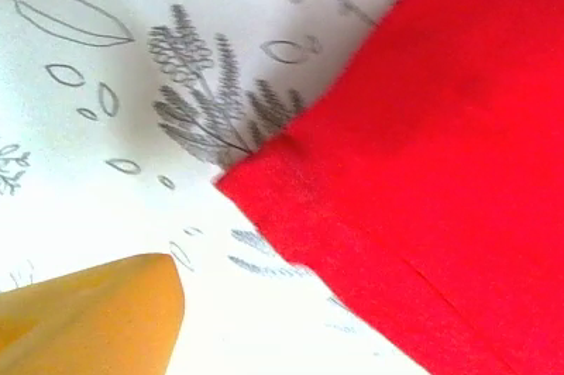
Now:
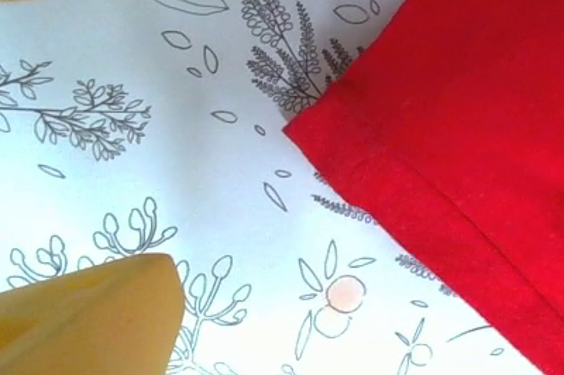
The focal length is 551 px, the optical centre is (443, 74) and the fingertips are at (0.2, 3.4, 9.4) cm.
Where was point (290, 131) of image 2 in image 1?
[225, 187]
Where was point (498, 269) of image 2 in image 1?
[453, 329]
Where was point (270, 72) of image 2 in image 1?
[182, 116]
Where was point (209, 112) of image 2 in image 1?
[104, 160]
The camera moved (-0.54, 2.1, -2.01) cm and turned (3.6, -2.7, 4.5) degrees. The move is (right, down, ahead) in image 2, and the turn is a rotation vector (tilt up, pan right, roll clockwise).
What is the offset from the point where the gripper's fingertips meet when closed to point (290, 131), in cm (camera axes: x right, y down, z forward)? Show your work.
Same point in image 1: (225, 187)
Lens distortion: small
Corrected for the turn = (225, 187) rotated by (-3.6, 2.7, -4.5) degrees = (262, 237)
Disparity in y = 237 - 131 = 106 px
Pixels from centre = 237 - 74 = 163 px
Depth = (focal length · move down - pixels from centre · move ahead) / disparity = (551 · 2.1 - 163 · (-2.01)) / 106 = (1157.1 - (-327.63)) / 106 = 1484.73 / 106 = 14.0 cm
Right of the camera = (x - centre x) · depth / focal length = (290 - 443) · 14.0 / 551 = -3.9 cm
Down from the camera = (y - centre y) · depth / focal length = (131 - 74) · 14.0 / 551 = 1.4 cm
From the fingertips = (right, down, depth) - fingertips = (-3.9, 1.4, 14.0) - (0.2, 3.4, 9.4) = (-4.1, -2.0, 4.6) cm
Is that point where the fingertips would close? no
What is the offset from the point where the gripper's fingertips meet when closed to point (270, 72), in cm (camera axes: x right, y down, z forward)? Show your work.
Same point in image 1: (182, 116)
Lens distortion: small
Corrected for the turn = (182, 116) rotated by (-3.6, 2.7, -4.5) degrees = (217, 169)
Disparity in y = 169 - 72 = 97 px
Pixels from centre = 169 - 74 = 95 px
Depth = (focal length · move down - pixels from centre · move ahead) / disparity = (551 · 2.1 - 95 · (-2.01)) / 97 = (1157.1 - (-190.95)) / 97 = 1348.05 / 97 = 13.9 cm
Right of the camera = (x - centre x) · depth / focal length = (270 - 443) · 13.9 / 551 = -4.4 cm
Down from the camera = (y - centre y) · depth / focal length = (72 - 74) · 13.9 / 551 = -0.1 cm
From the fingertips = (right, down, depth) - fingertips = (-4.4, -0.1, 13.9) - (0.2, 3.4, 9.4) = (-4.6, -3.5, 4.5) cm
Is that point where the fingertips would close? no
